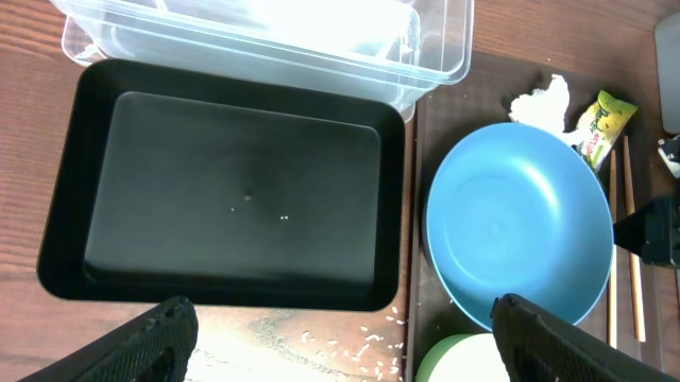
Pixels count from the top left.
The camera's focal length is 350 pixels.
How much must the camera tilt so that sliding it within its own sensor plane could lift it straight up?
Approximately 75 deg.
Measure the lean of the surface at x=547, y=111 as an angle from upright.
Approximately 46 deg.
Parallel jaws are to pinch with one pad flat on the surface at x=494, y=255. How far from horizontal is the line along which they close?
Approximately 89 deg.
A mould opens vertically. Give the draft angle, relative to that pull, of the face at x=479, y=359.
Approximately 76 deg.
